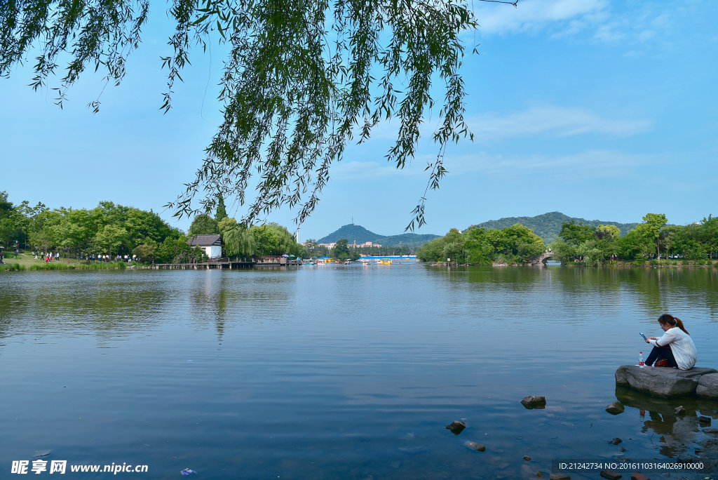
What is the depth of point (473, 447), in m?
7.447
